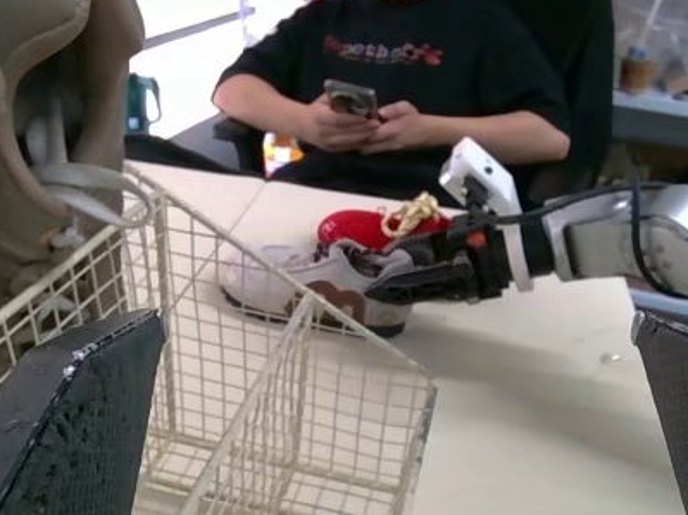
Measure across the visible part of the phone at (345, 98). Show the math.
Actual size ~ 7.5 cm
Opposite edges: (327, 94), (376, 105)
Apparent size = sqrt((376 - 327)**2 + (105 - 94)**2) = 50 px
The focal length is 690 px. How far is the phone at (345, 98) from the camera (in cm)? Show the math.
Depth = focal length * actual size / apparent size = 690 * 7.5 / 50 = 103.5 cm
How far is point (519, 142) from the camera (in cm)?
112.1
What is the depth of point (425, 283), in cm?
50.2
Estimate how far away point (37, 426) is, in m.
0.06
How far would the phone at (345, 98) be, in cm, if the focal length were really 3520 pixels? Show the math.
Depth = focal length * actual size / apparent size = 3520 * 7.5 / 50 = 528.0 cm
